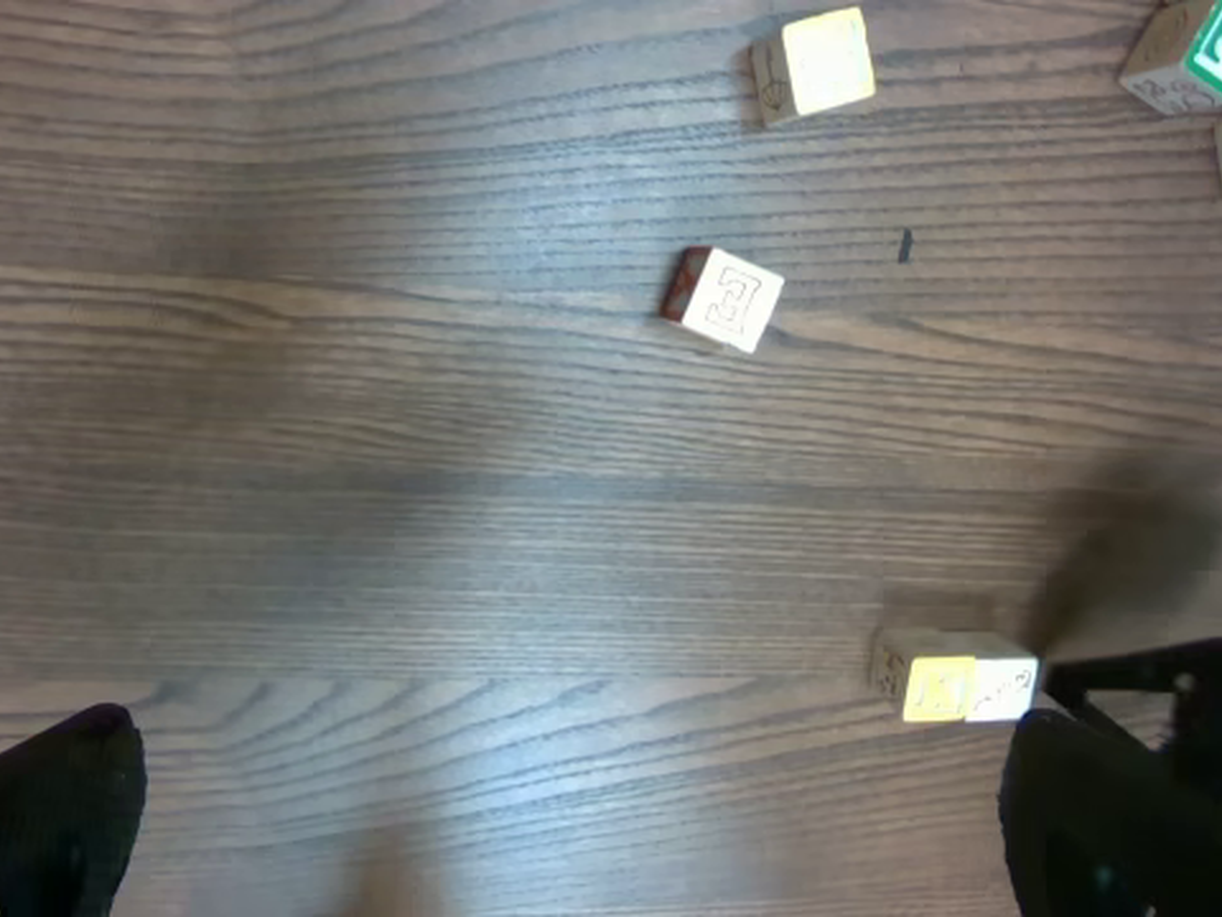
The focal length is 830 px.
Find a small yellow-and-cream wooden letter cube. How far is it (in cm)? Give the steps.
Pixel: (955, 676)
Opposite edges: (954, 632), (954, 719)
Apparent span = 719 - 632 = 87 px
True span: about 3.7 cm
Depth = focal length * true span / apparent span = 830 * 3.7 / 87 = 35.3 cm
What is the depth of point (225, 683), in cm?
33.9
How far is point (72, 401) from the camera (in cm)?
30.5
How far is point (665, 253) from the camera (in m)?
0.323
